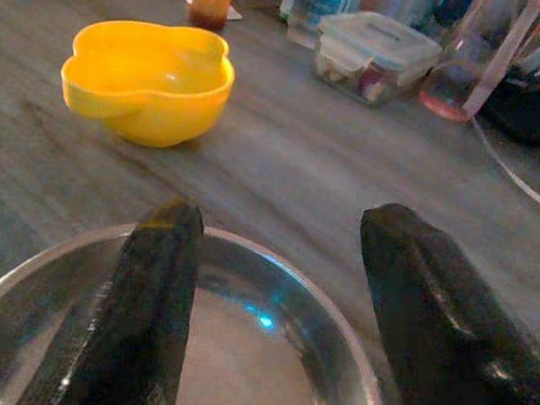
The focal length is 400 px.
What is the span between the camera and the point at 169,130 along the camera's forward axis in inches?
9.83

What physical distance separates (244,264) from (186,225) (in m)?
0.103

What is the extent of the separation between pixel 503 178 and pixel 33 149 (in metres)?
0.383

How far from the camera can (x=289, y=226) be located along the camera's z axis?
241 mm

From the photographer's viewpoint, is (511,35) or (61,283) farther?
(511,35)

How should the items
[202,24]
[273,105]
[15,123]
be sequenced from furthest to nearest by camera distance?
[202,24] > [273,105] > [15,123]

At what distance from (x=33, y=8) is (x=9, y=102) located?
157 mm

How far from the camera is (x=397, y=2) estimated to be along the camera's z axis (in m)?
0.530

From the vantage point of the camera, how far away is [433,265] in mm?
68

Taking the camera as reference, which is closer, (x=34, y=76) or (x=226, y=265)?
(x=226, y=265)

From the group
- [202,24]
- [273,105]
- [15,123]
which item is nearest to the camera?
[15,123]

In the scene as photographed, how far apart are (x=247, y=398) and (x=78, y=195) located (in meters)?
0.137

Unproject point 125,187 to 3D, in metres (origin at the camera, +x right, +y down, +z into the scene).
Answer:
(-0.083, -0.009, 0.225)

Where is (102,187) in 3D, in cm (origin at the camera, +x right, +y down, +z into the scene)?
(-9.4, -0.9, 22.0)

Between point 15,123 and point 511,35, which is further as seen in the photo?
point 511,35

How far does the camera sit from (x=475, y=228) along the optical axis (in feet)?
0.980

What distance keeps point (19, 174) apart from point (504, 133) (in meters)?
0.454

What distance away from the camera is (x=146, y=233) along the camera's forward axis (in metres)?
0.074

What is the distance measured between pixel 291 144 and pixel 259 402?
0.198m

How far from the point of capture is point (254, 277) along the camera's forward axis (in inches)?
7.22

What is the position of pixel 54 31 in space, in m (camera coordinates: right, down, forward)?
(-0.184, -0.147, 0.332)

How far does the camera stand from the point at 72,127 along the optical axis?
0.814 feet

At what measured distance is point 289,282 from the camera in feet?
0.582
